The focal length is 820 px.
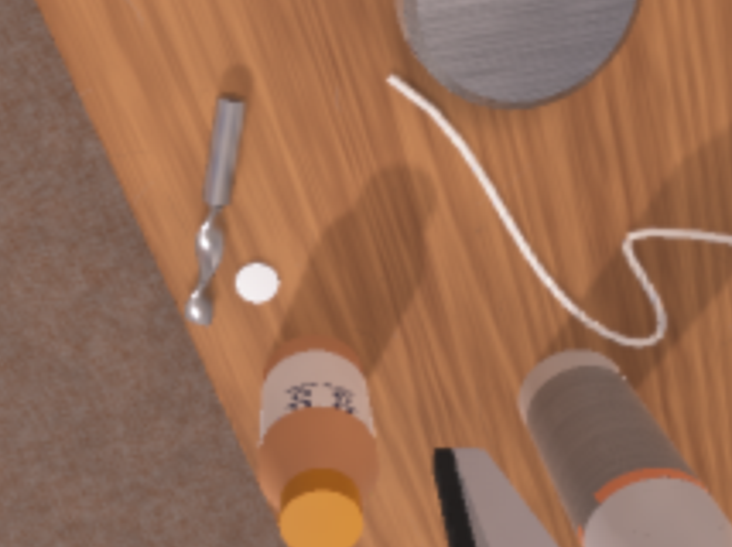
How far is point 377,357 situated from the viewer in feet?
1.250

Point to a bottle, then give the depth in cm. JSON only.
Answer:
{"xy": [316, 442], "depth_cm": 30.5}

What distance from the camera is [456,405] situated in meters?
0.395

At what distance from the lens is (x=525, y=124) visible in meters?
0.343

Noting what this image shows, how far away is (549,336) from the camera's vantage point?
38.4 cm

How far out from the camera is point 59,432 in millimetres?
1305

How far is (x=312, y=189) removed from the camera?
0.346m

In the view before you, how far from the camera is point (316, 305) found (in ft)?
1.207

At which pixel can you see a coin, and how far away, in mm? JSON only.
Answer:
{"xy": [258, 282], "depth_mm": 358}
